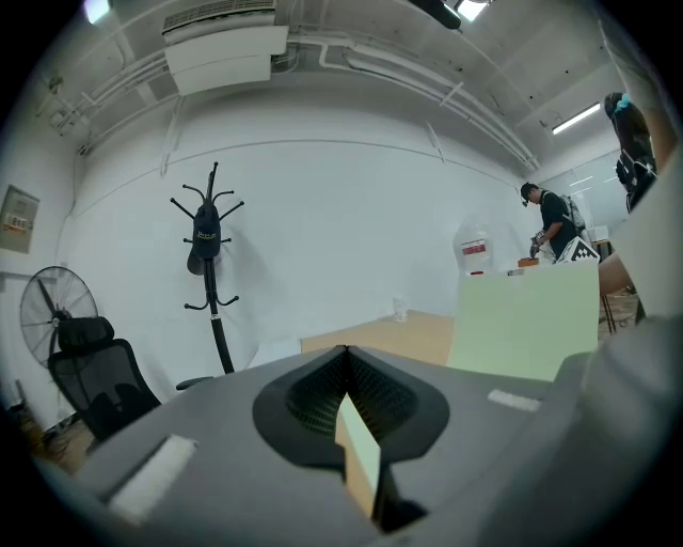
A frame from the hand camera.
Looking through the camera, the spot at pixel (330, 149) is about 1.038m away.
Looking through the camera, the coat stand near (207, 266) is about 0.610m away.
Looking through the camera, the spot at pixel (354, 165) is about 1.068m away.
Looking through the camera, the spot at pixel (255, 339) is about 0.797m away.
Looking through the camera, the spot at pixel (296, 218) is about 0.924m away.
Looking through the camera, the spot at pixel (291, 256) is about 0.896m away.
